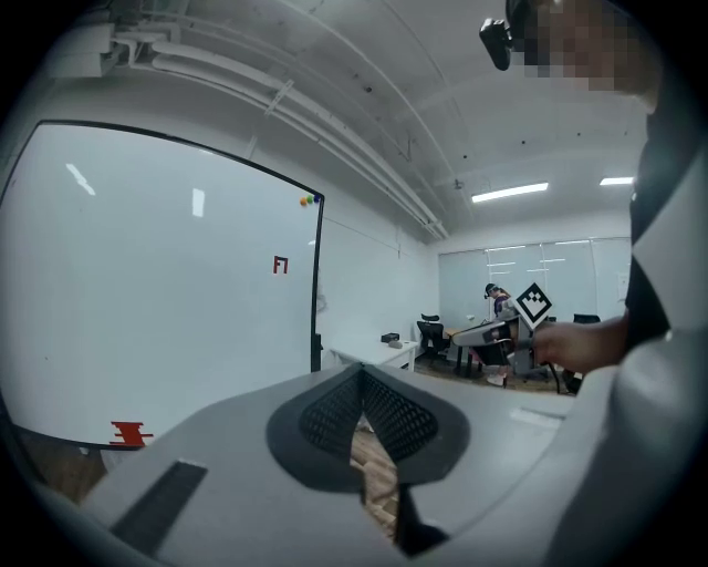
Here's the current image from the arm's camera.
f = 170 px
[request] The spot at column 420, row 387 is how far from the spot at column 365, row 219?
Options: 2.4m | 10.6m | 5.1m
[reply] 2.4m
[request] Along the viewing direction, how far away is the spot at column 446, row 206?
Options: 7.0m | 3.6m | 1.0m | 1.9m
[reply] 3.6m
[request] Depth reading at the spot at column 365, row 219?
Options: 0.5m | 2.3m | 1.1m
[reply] 2.3m
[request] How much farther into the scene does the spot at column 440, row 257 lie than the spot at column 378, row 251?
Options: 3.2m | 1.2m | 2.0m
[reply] 1.2m
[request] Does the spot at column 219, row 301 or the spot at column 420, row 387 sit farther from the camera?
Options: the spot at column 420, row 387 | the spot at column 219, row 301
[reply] the spot at column 219, row 301
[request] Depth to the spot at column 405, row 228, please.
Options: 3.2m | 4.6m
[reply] 3.2m
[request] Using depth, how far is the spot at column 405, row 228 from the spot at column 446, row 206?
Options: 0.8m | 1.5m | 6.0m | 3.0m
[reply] 1.5m
